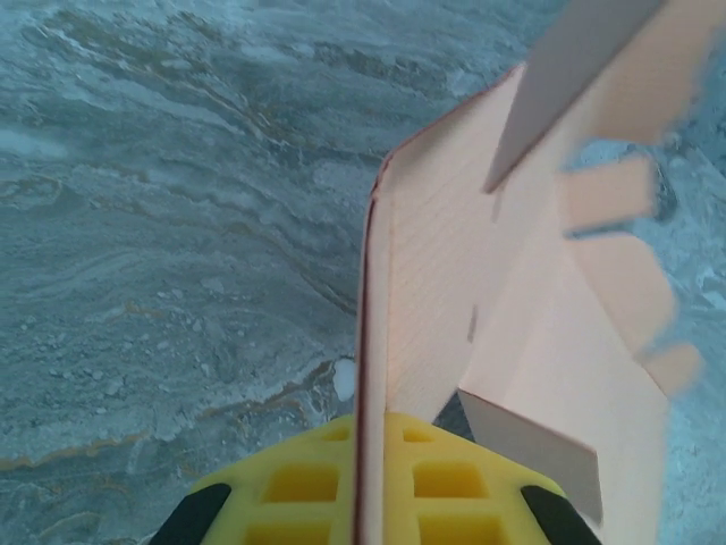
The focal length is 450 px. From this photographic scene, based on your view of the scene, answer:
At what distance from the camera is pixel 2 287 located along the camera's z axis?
16.5 cm

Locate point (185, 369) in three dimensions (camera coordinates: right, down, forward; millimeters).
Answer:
(-74, 39, 179)

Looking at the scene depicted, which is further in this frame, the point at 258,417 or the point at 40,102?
the point at 40,102

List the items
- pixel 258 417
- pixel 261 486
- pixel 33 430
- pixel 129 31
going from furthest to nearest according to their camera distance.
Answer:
pixel 129 31, pixel 258 417, pixel 33 430, pixel 261 486

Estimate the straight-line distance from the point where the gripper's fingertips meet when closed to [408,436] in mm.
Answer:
15

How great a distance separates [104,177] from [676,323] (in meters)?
0.397

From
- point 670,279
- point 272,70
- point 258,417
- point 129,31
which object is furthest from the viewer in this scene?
point 670,279

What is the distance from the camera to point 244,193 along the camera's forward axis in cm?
23.2

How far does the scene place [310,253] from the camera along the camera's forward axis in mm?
231

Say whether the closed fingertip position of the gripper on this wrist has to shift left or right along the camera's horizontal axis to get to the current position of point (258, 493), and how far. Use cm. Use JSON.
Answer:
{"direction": "left", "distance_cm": 1.7}

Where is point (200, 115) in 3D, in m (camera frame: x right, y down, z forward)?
(-0.093, -0.087, 0.245)

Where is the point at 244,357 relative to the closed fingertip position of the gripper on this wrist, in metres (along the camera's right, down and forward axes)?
(-0.055, 0.001, 0.098)

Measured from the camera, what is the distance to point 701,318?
36.2 centimetres

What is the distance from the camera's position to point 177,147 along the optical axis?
0.749 ft

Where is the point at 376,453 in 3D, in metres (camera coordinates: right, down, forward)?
(0.001, 0.029, 0.071)

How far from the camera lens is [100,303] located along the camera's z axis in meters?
0.177

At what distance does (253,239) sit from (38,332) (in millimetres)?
96

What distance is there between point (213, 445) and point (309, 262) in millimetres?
97

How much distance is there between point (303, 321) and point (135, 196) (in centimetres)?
9.7

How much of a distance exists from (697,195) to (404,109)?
1.198 ft

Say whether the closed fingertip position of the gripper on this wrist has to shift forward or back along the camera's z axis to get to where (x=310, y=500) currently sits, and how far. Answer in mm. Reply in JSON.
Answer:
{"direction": "back", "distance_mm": 25}

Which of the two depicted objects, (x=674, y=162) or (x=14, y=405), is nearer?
(x=14, y=405)

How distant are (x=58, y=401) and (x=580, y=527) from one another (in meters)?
0.170

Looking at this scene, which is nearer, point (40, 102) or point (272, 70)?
point (40, 102)

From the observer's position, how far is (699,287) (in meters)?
0.384

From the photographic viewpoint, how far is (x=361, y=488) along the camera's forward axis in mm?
62

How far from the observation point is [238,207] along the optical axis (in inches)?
8.91
